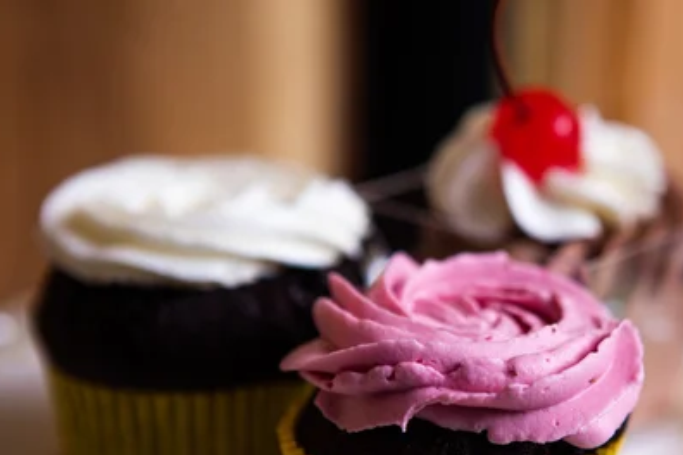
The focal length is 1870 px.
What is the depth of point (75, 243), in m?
0.399
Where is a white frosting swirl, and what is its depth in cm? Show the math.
Location: (200, 219)
Opposite edges: (42, 223), (366, 219)
Apparent size = √((366 − 42)² + (223 − 219)²) = 324 px
Physical size ≈ 7.0 cm
Depth = focal length × physical size / apparent size = 1870 × 7.0 / 324 = 40.4 cm
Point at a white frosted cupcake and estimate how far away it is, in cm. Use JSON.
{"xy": [183, 319], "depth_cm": 39.2}
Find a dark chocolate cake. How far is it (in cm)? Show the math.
Location: (426, 454)
Opposite edges: (299, 443), (620, 436)
Apparent size = √((620 − 299)² + (443 − 436)²) = 321 px
Physical size ≈ 6.1 cm
Depth = focal length × physical size / apparent size = 1870 × 6.1 / 321 = 35.5 cm
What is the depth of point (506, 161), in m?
0.439
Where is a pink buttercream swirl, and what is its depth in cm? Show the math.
Location: (473, 354)
Opposite edges: (287, 357), (639, 367)
Apparent size = √((639 − 287)² + (367 − 357)²) = 352 px
Physical size ≈ 6.7 cm
Depth = focal length × physical size / apparent size = 1870 × 6.7 / 352 = 35.6 cm
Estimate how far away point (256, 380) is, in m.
0.403
